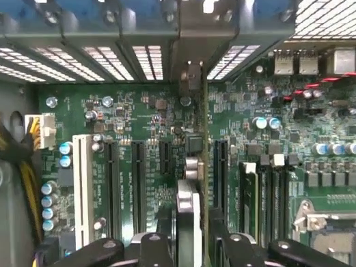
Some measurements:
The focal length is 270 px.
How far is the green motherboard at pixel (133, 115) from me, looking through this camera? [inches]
roughly 8.0 inches
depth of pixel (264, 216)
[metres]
roughly 0.207 metres
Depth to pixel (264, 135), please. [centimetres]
roughly 20.7 centimetres
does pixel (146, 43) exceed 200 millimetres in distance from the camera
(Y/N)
N
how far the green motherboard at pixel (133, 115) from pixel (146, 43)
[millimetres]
roughly 102 millimetres
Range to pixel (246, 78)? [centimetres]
roughly 20.6 centimetres
